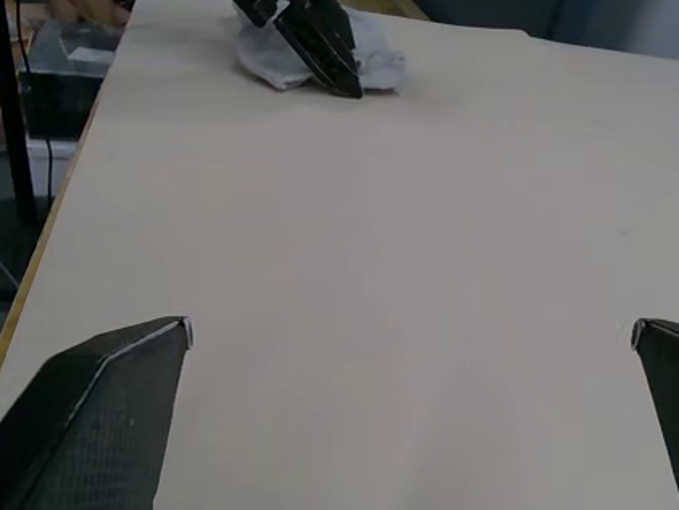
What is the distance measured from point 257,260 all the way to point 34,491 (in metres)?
0.200

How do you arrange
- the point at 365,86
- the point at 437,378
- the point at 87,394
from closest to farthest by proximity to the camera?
the point at 87,394 → the point at 437,378 → the point at 365,86

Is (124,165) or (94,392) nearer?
(94,392)

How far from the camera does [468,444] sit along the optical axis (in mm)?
186

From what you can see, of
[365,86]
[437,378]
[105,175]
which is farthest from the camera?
[365,86]

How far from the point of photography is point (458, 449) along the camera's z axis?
0.604ft

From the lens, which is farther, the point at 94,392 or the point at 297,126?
the point at 297,126

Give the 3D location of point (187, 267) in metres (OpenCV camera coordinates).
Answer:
(-0.058, 0.005, 0.248)

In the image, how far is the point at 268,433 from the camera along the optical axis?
182 millimetres

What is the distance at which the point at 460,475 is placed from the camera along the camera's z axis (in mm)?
177

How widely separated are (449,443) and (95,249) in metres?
0.154

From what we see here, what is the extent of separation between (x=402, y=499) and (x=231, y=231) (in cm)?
14.4

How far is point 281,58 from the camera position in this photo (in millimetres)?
424

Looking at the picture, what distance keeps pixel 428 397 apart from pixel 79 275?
13.3cm

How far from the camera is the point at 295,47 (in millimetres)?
411

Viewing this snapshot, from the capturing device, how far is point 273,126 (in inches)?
14.62

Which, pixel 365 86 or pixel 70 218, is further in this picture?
pixel 365 86

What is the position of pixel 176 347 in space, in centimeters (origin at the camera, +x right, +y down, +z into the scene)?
(-2.5, 1.4, 9.8)

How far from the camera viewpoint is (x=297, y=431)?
0.184m

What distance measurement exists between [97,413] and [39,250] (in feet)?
0.653

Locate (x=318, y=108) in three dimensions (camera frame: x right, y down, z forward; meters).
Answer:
(-0.012, -0.090, 0.401)

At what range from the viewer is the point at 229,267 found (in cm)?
25.1

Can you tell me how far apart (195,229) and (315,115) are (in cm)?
15.0
